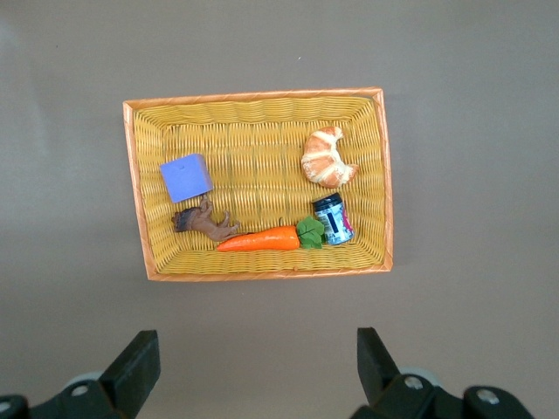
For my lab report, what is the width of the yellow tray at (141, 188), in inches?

I'd say 15.4in.

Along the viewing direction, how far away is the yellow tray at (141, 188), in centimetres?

I'd estimate 50.8cm.

